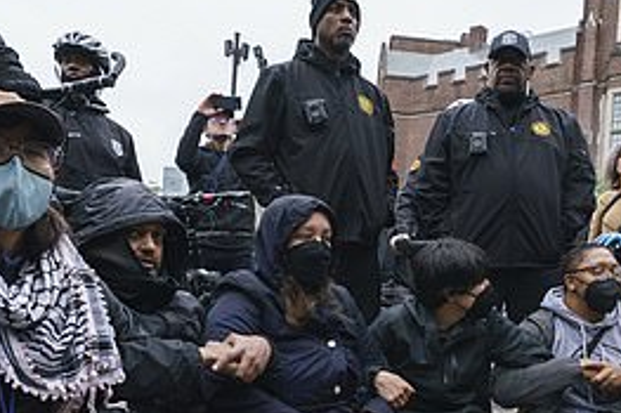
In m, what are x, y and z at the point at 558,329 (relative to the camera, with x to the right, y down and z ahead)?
(0.97, 0.48, 3.07)

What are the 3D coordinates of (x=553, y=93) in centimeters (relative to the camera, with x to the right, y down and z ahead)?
(911, -418, 3029)

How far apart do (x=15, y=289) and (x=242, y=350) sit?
2.25ft

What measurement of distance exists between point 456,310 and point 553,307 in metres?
0.60

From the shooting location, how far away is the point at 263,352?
2363 mm

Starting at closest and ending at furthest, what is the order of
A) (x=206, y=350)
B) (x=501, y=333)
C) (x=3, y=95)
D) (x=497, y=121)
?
(x=3, y=95) < (x=206, y=350) < (x=501, y=333) < (x=497, y=121)

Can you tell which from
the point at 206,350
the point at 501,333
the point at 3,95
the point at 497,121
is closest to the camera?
the point at 3,95

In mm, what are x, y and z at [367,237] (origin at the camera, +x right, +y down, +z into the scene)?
(280, 153, 3920)

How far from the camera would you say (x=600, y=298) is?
9.92 ft

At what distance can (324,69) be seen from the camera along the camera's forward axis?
13.4 feet

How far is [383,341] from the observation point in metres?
2.82

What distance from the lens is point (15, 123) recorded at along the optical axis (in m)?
1.93

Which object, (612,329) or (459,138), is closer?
(612,329)

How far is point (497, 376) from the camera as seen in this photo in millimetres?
2799

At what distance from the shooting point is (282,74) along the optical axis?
4015 mm

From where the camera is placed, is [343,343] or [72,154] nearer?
[343,343]

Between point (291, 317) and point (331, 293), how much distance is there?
0.18 m

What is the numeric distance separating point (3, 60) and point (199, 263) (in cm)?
203

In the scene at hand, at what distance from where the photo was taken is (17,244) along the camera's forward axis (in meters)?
2.00

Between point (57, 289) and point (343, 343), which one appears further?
point (343, 343)

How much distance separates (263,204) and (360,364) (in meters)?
1.53

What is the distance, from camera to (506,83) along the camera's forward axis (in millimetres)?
4198

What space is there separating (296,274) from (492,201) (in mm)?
1719
